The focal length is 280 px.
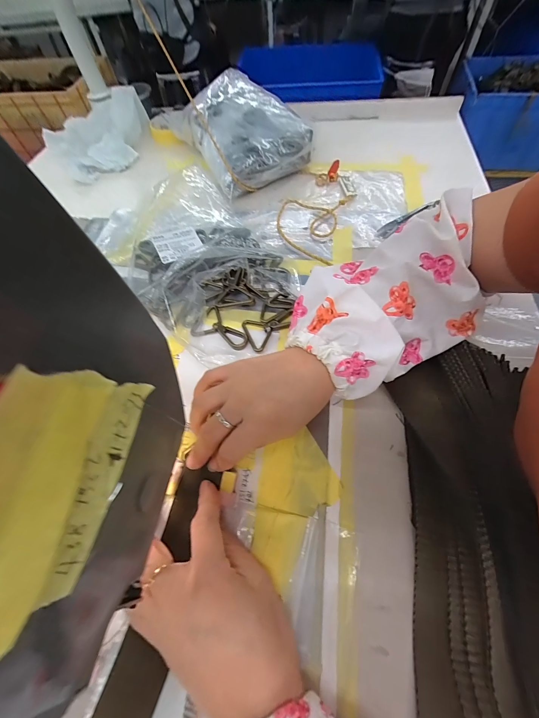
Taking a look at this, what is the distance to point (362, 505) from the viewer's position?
0.218 meters

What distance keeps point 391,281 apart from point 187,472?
0.761 feet

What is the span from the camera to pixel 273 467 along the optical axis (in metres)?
0.235

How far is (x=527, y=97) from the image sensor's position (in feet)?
4.958

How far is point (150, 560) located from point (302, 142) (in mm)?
521

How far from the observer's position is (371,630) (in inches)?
7.25

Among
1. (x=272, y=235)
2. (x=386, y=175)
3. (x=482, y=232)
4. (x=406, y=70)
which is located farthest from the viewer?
(x=406, y=70)

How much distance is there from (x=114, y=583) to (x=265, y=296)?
0.272 metres

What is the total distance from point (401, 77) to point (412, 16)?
9.25 inches

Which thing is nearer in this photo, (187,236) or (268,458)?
(268,458)

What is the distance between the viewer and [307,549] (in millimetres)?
205

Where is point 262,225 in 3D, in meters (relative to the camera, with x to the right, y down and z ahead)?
(-0.009, -0.181, 0.386)

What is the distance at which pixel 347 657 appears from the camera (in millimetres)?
178

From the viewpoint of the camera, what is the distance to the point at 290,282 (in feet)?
1.079

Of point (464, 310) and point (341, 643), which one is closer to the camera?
point (341, 643)

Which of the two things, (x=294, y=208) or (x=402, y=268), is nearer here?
(x=402, y=268)

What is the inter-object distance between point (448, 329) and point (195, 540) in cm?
26.0

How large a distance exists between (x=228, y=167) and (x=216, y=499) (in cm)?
41.8

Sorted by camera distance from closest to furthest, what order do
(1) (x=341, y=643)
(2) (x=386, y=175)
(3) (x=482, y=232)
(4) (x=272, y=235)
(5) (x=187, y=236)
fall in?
(1) (x=341, y=643)
(3) (x=482, y=232)
(5) (x=187, y=236)
(4) (x=272, y=235)
(2) (x=386, y=175)

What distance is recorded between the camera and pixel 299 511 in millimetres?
218

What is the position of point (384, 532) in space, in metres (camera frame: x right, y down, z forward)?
(0.085, 0.128, 0.209)

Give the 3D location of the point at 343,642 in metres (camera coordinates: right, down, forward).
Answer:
(0.047, 0.182, 0.182)

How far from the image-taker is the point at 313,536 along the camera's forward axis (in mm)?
209
